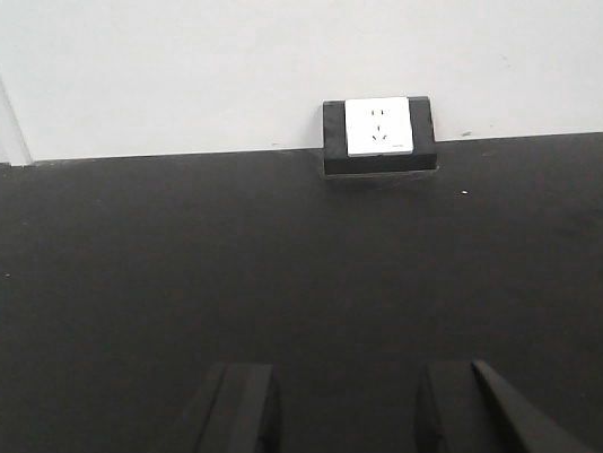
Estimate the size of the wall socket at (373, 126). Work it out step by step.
True span ≈ 8.6 cm
Edge pixels: (345, 128), (410, 125)
Span in pixels = sqrt((410 - 345)^2 + (128 - 125)^2) = 65 px
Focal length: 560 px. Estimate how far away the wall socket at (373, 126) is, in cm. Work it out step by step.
Distance = focal length * true span / span in pixels = 560 * 8.6 / 65 = 74.1 cm
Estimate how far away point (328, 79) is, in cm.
75.9
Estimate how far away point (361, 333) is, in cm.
49.0
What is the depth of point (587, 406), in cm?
41.7
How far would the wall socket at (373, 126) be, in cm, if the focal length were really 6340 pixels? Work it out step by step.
Distance = focal length * true span / span in pixels = 6340 * 8.6 / 65 = 838.8 cm
